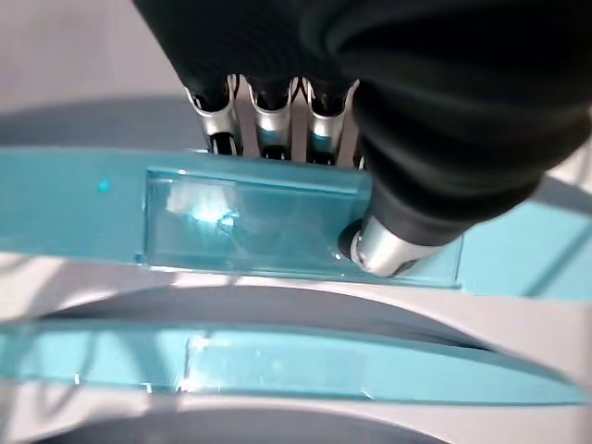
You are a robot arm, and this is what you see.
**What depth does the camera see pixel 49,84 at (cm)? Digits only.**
17

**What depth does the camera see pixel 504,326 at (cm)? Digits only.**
16

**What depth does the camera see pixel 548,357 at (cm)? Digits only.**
16

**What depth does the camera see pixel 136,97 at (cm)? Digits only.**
17

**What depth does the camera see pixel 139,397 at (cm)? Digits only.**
14

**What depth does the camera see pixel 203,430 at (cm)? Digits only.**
14

